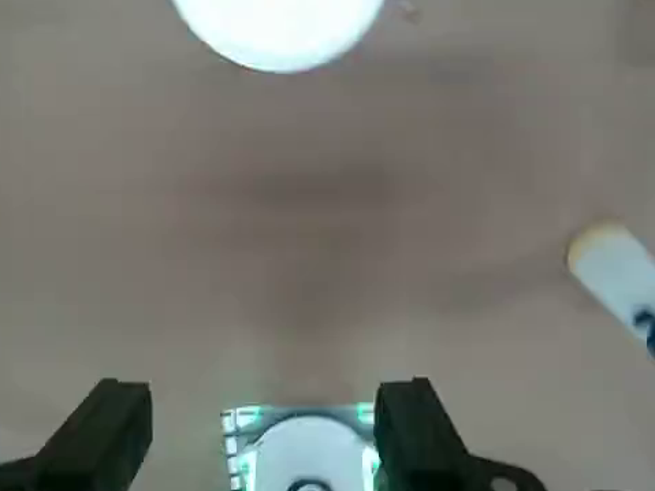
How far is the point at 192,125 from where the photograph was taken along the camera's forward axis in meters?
0.50

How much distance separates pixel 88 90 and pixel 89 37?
0.05 m

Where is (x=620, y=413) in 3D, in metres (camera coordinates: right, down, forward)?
(0.378, 0.217, 0.710)

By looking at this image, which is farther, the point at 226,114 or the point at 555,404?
the point at 555,404

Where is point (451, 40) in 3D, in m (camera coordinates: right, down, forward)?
(0.111, -0.184, 0.471)

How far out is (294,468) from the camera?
0.63 metres

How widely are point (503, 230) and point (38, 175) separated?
0.48m

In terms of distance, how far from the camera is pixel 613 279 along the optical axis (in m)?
0.53

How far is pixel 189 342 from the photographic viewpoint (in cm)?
62.5

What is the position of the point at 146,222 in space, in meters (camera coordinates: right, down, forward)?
(-0.190, -0.025, 0.545)

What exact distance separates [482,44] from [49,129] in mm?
413

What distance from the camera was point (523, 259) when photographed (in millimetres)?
587

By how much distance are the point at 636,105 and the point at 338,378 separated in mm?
435

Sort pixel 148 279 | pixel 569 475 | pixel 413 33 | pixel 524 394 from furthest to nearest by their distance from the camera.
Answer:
pixel 569 475, pixel 524 394, pixel 148 279, pixel 413 33

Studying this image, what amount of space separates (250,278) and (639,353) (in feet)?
1.56

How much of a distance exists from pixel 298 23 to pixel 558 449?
2.115 ft

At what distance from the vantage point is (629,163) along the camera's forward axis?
538 mm

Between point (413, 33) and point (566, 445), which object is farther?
point (566, 445)

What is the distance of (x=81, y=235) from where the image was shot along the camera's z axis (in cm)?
54.9

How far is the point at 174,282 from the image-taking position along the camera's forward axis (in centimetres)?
58.3

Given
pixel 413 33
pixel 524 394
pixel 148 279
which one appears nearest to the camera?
pixel 413 33

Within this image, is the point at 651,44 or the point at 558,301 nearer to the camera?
the point at 651,44

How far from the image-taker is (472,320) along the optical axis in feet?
2.05
